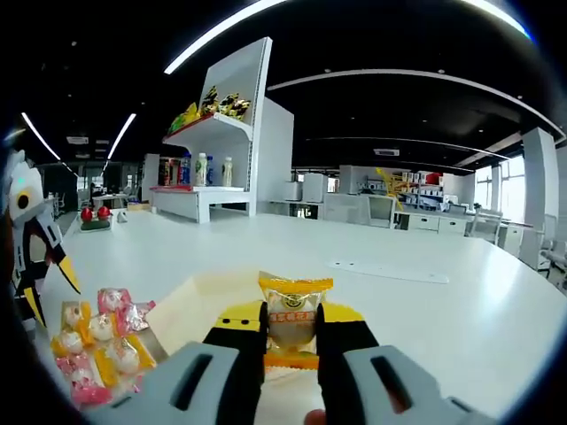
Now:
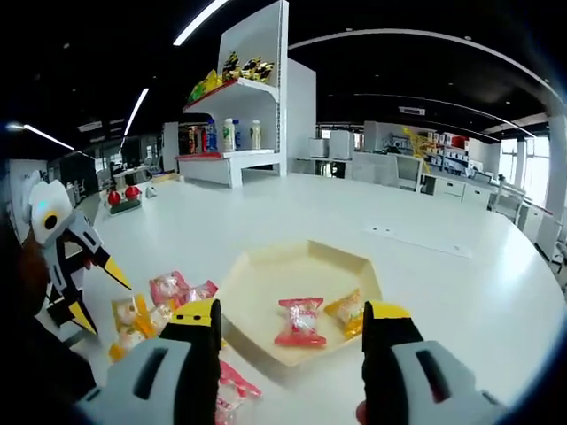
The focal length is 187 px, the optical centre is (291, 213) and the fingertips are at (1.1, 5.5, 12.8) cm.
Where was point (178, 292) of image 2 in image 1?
[120, 305]
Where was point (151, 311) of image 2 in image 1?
[93, 317]
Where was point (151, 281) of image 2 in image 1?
[99, 291]
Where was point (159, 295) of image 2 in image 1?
[103, 305]
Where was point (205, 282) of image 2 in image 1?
[149, 301]
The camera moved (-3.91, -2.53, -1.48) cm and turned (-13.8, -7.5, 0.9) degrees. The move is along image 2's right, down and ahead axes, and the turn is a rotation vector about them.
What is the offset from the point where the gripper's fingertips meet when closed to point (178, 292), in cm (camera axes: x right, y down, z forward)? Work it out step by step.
Same point in image 1: (120, 305)
Lens distortion: too large to triangulate
Depth ≈ 20.1 cm
Right of the camera ≈ -15.2 cm
Down from the camera ≈ 10.6 cm
Offset = (right, down, depth) − fingertips = (-15.2, 10.6, 20.1) − (1.1, 5.5, 12.8) = (-16.3, 5.1, 7.3) cm
Between the fingers? no
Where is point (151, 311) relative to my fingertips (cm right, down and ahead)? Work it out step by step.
Same point in image 1: (93, 317)
Lens distortion: too large to triangulate
Depth ≈ 15.5 cm
Right of the camera ≈ -17.1 cm
Down from the camera ≈ 11.9 cm
Offset = (right, down, depth) − fingertips = (-17.1, 11.9, 15.5) − (1.1, 5.5, 12.8) = (-18.2, 6.4, 2.7) cm
Between the fingers? no
